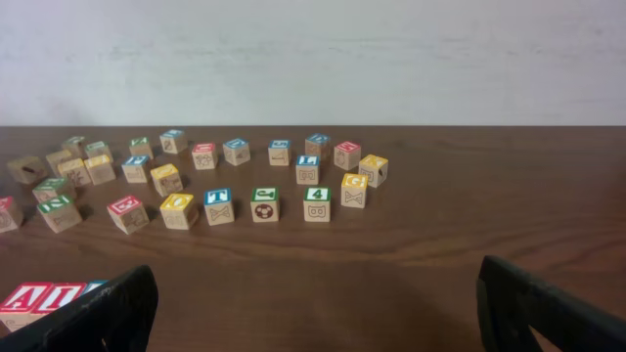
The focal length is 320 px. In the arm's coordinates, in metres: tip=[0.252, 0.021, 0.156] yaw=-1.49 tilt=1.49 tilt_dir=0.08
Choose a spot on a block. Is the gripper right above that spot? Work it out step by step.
Block: pixel (18, 297)
Where the gripper would land: below the image
Offset right in the image ~ -0.246 m
Offset up in the image ~ 0.110 m
Image right, in the arm's axes = (cos(yaw), sin(yaw)) = (cos(-1.49), sin(-1.49)) = (0.081, -0.997)
Image up, in the arm's axes = (-sin(yaw), cos(yaw)) = (0.997, 0.081)
Move = offset right * image right + offset up * image up = -0.246 * (0.081, -0.997) + 0.110 * (0.997, 0.081) = (0.090, 0.254) m
Goal = tip + move = (0.252, 0.021) + (0.090, 0.254) = (0.342, 0.275) m
Length of the move = sqrt(0.090**2 + 0.254**2) = 0.269 m
Lined up (within 0.02 m)? 0.269 >= 0.02, so no
